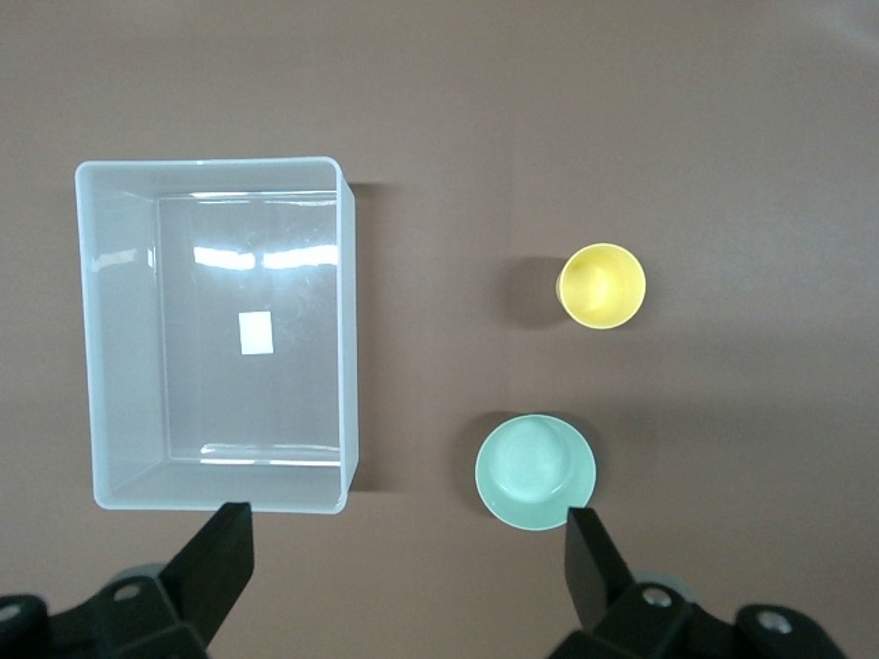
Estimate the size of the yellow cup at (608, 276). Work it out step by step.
Real span: about 8.9 cm
Edge pixels: (578, 322), (626, 250)
Apparent span = sqrt((626 - 578)^2 + (322 - 250)^2) = 87 px
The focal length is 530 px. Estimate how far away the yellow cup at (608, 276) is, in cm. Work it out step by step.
Depth = focal length * real span / apparent span = 530 * 8.9 / 87 = 54.2 cm
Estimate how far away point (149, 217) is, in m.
0.573
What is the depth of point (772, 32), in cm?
53.2
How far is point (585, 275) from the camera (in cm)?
55.5
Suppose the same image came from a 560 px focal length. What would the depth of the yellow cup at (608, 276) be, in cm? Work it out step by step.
Depth = focal length * real span / apparent span = 560 * 8.9 / 87 = 57.3 cm
